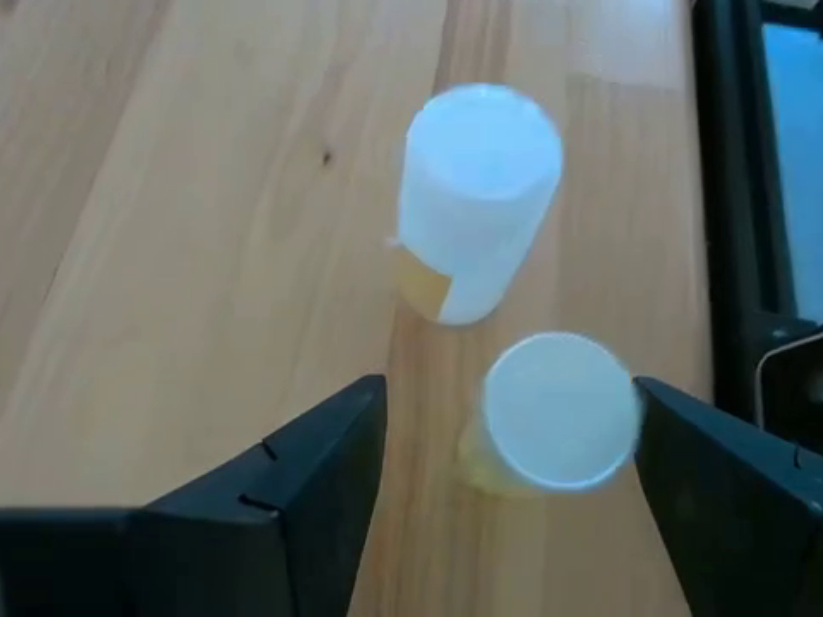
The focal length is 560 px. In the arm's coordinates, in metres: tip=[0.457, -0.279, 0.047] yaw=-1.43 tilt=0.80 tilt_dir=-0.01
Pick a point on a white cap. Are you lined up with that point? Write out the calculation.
White cap: at (559, 400)
Where the gripper would land if lowered straight down: (507, 410)
Offset right in the image: about 0.005 m
Offset up in the image: about -0.004 m
Image right, in the arm's axes = (cos(yaw), sin(yaw)) = (cos(-1.43), sin(-1.43)) = (0.140, -0.990)
Image up, in the arm's axes = (-sin(yaw), cos(yaw)) = (0.990, 0.140)
Move = offset right * image right + offset up * image up = 0.005 * (0.140, -0.990) + (-0.004) * (0.990, 0.140) = (-0.003, -0.006) m
Goal = tip + move = (0.457, -0.279) + (-0.003, -0.006) = (0.454, -0.285) m
Length of the move = sqrt((-0.003)^2 + (-0.006)^2) = 0.007 m
Lined up (within 0.02 m)? 0.007 < 0.02, so yes
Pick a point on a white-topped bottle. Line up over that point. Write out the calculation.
White-topped bottle: at (482, 139)
Where the gripper would land if lowered straight down: (507, 410)
Offset right in the image: about -0.008 m
Offset up in the image: about 0.049 m
Image right, in the arm's axes = (cos(yaw), sin(yaw)) = (cos(-1.43), sin(-1.43)) = (0.140, -0.990)
Image up, in the arm's axes = (-sin(yaw), cos(yaw)) = (0.990, 0.140)
Move = offset right * image right + offset up * image up = -0.008 * (0.140, -0.990) + 0.049 * (0.990, 0.140) = (0.047, 0.015) m
Goal = tip + move = (0.457, -0.279) + (0.047, 0.015) = (0.504, -0.264) m
Length of the move = sqrt(0.047^2 + 0.015^2) = 0.049 m
Lined up to begin with (within 0.02 m)? 0.049 >= 0.02, so no
